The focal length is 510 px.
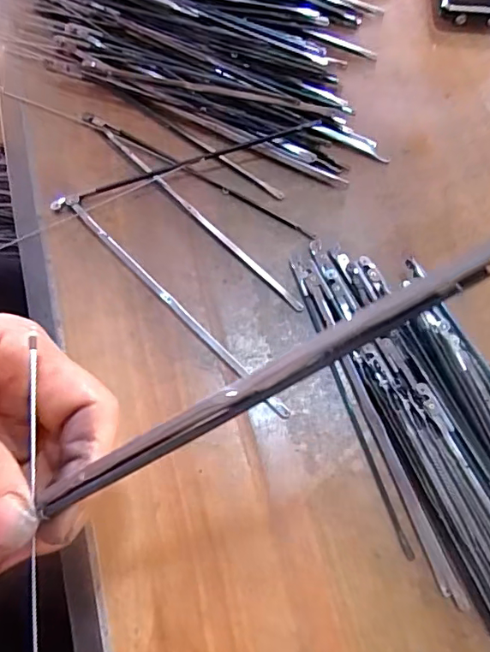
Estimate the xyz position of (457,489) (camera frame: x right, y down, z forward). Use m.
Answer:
(0.105, 0.081, 0.250)

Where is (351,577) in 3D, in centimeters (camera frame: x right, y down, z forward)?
(5.2, 12.2, 24.8)

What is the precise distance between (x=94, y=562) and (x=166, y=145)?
0.796ft

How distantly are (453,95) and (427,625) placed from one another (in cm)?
32.7

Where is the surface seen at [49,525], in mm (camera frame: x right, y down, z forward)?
(-59, 60, 158)

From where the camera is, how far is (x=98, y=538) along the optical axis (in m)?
0.252

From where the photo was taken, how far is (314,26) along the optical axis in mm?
356

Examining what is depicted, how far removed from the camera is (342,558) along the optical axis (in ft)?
0.825

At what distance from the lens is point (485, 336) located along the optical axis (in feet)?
0.946

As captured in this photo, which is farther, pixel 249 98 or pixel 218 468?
pixel 249 98

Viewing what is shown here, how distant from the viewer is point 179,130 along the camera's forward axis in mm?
333

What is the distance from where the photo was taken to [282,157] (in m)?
0.324

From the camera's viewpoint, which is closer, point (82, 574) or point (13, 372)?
point (13, 372)

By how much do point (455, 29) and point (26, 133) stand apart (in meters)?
0.311

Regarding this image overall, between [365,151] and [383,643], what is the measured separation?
27.8 centimetres

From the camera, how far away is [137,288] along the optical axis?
30.0 cm

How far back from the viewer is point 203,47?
0.339 m

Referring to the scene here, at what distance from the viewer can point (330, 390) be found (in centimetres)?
28.0

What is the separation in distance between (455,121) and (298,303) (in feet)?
0.573

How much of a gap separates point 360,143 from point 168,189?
0.417ft

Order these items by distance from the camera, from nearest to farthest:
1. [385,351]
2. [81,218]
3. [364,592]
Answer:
[364,592] < [385,351] < [81,218]

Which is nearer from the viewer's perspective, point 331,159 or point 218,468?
point 218,468

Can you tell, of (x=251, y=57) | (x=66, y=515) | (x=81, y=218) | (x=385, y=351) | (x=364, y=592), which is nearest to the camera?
(x=66, y=515)
